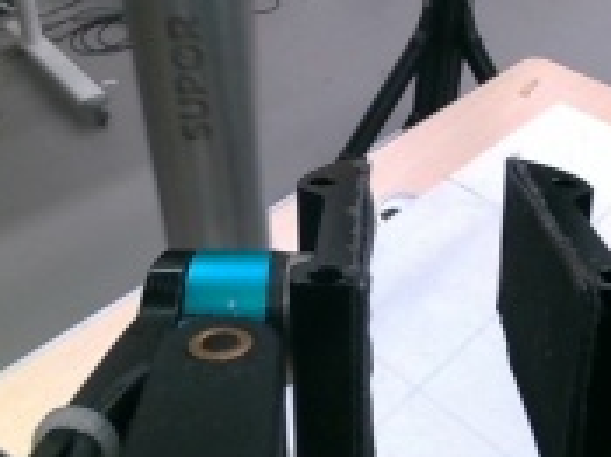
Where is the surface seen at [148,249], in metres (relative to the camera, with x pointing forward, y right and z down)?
(1.569, -0.315, 0.040)

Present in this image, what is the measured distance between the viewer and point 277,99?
77.93 inches

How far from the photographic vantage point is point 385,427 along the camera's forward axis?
50.5 cm

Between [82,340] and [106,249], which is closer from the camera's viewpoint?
[82,340]

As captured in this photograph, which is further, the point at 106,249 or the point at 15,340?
the point at 106,249

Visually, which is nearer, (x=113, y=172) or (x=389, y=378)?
(x=389, y=378)

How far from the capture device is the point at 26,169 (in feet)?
5.740

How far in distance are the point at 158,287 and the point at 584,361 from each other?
4.6 cm

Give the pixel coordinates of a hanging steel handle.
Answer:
[186,47]

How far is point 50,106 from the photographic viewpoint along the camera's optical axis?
76.22 inches

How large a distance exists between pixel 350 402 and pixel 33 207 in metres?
1.675

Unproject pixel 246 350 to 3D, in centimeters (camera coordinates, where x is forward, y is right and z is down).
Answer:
(7.1, -0.5, 1.1)

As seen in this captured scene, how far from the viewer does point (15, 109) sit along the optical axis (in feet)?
6.289

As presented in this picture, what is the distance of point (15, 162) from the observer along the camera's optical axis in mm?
1770

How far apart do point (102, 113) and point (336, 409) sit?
186.3 cm

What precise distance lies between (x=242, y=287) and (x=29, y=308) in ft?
4.799

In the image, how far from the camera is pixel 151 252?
1558 mm

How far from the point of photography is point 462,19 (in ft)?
5.257
